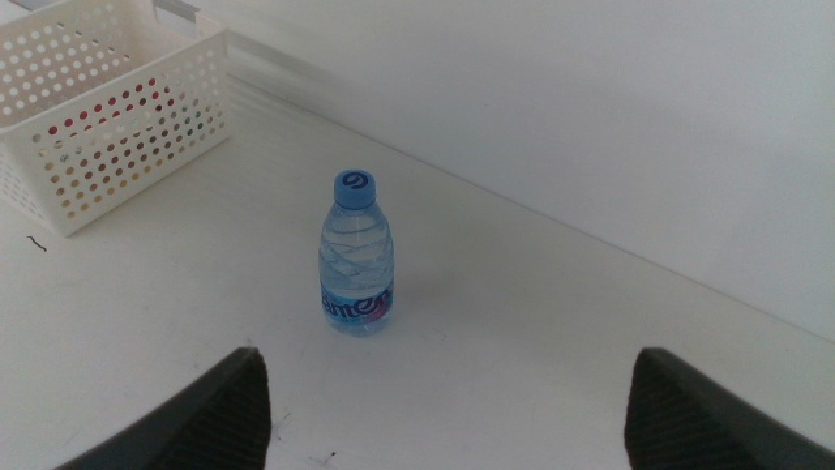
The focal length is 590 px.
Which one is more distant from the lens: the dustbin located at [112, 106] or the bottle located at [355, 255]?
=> dustbin
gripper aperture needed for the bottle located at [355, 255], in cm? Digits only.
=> 6.2
